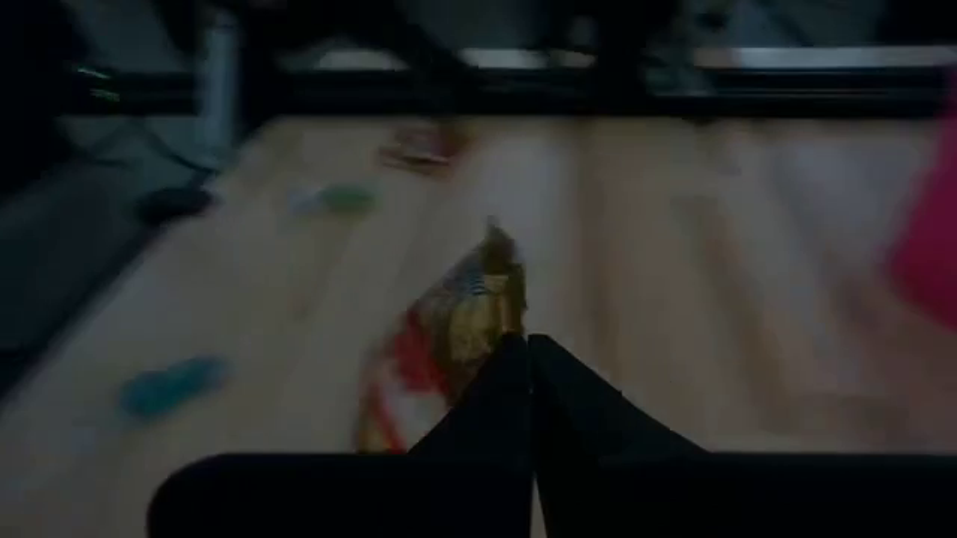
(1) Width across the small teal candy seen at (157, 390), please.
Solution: Around 0.022 metres
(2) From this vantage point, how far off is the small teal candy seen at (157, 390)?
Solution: Around 0.256 metres
